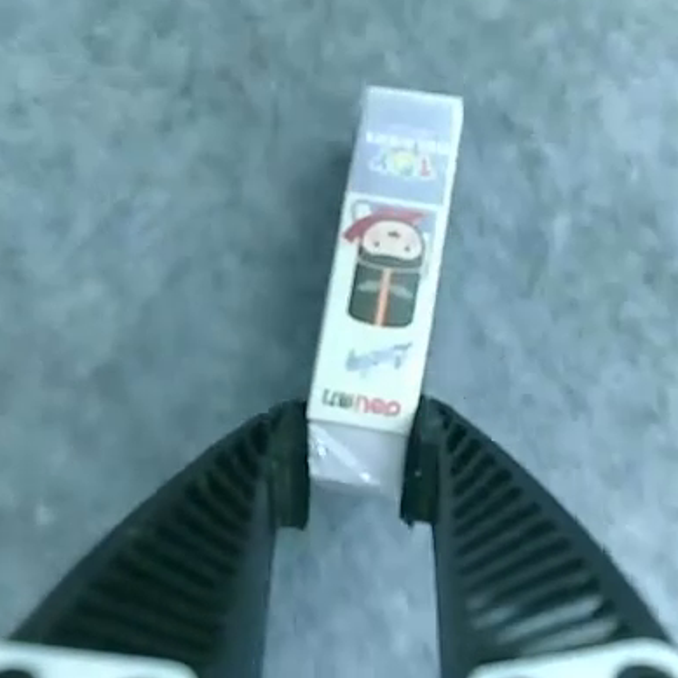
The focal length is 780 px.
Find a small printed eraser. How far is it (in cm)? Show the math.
Location: (377, 318)
Edge pixels: (349, 484), (417, 92)
Apparent size = √((417 − 349)² + (484 − 92)²) = 398 px
Actual size ≈ 5.8 cm
Distance from the camera = focal length × actual size ÷ apparent size = 780 × 5.8 ÷ 398 = 11.4 cm
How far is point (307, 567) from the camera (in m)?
0.131
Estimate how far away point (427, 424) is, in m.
0.113
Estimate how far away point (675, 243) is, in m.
0.135
